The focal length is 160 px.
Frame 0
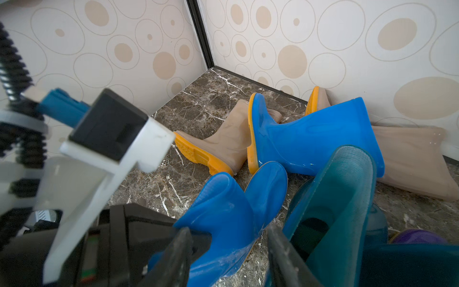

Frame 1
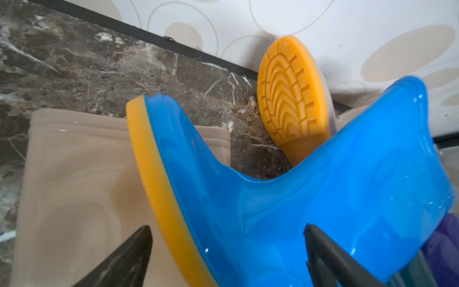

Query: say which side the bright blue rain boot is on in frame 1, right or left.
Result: right
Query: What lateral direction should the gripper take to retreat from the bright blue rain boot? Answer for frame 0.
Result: left
